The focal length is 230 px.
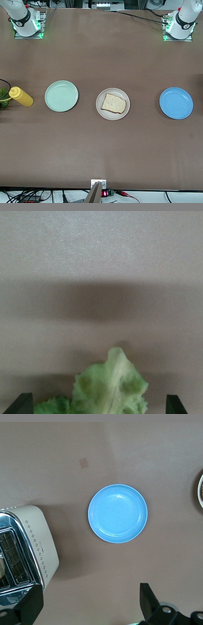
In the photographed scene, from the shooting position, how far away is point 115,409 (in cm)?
17.6

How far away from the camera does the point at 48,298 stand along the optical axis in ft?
0.57

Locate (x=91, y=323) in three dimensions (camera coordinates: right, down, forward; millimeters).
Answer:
(-7, 9, 178)

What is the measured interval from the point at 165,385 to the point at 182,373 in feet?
0.06

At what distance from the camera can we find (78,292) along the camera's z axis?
0.569 feet

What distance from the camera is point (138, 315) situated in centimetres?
17.7

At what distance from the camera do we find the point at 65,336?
0.591ft

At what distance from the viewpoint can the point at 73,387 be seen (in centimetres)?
18.7

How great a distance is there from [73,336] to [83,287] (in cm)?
4.0

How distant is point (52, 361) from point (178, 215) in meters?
0.15

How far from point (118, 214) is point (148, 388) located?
141 mm

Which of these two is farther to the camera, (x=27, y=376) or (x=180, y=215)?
(x=27, y=376)

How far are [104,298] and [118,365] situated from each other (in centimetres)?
5.1

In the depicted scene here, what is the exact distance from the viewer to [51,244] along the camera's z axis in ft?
0.55

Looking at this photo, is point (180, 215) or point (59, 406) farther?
point (59, 406)

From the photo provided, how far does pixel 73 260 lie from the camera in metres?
0.17

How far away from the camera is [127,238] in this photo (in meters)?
0.17

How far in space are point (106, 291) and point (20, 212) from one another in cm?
8.1

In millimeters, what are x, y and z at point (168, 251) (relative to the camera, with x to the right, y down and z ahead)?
(50, -46, 168)

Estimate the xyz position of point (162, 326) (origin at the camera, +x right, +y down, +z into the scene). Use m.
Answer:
(0.049, 0.011, 0.179)
